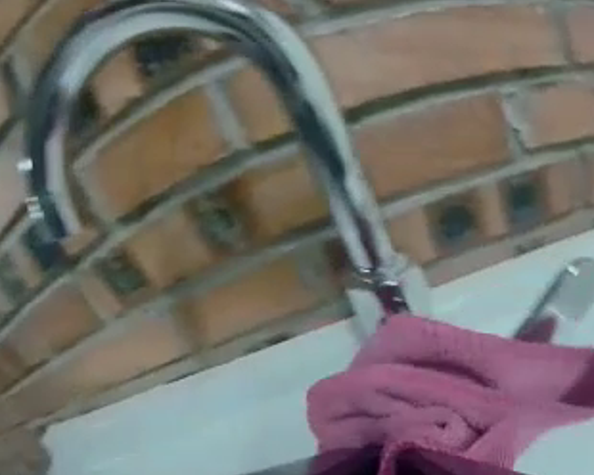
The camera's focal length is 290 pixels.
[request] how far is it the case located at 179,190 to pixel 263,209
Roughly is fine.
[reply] Case not visible.
[request] checking depth order, pixel 204,374 or pixel 447,83 nearer the camera?
[reply] Pixel 447,83.
[request] Let me check the distance from pixel 217,401 to pixel 420,251. Roughly is fine.
[reply] 20 cm.
[request] Find the faucet lever. Give the pixel, then the depth in centimeters.
[reply] 562,294, 16 cm
[request] Between pixel 223,131 and the chrome gooseneck faucet located at 288,67, what's closest to the camera?
[reply] The chrome gooseneck faucet located at 288,67.
